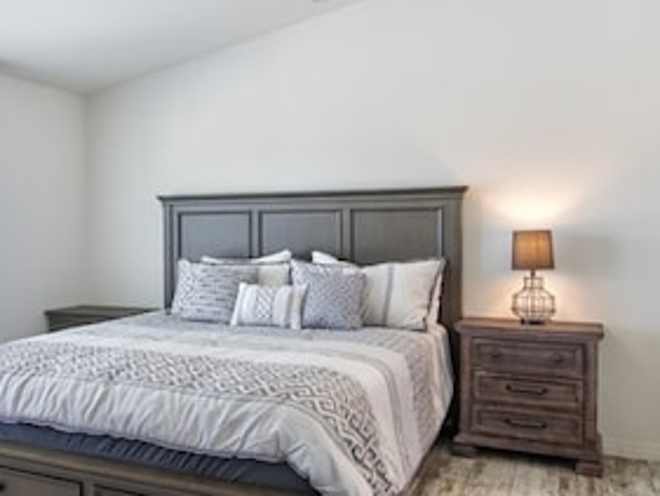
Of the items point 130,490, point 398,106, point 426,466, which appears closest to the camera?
point 130,490

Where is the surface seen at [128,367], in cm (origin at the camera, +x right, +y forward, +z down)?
(-82, 272, 48)

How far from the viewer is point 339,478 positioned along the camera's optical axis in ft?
7.45

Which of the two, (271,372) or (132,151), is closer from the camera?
(271,372)

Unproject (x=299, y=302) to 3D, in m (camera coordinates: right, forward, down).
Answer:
(-0.19, 3.97, 0.30)

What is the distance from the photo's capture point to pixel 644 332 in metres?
4.27

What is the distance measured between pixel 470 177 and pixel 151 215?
2381 millimetres

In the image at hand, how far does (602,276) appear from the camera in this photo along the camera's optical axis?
4.32 meters

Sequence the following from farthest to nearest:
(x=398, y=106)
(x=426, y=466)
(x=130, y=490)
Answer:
1. (x=398, y=106)
2. (x=426, y=466)
3. (x=130, y=490)

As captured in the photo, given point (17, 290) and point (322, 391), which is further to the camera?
point (17, 290)

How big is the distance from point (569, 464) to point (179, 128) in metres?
3.39

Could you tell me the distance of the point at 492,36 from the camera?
4478mm

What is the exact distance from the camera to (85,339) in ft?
10.8

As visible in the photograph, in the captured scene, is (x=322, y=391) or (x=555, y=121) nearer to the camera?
(x=322, y=391)

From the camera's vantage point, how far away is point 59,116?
5137 mm

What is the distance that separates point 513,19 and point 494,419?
2.37 m

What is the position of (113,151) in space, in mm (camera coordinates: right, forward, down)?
(-1748, 5379, -775)

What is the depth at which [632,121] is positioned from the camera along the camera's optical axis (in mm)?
4249

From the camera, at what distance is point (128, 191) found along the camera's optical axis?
535cm

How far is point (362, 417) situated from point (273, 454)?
41 centimetres

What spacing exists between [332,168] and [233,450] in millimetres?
2743

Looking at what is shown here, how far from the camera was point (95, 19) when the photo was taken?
396cm

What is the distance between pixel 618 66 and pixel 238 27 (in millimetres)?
2330
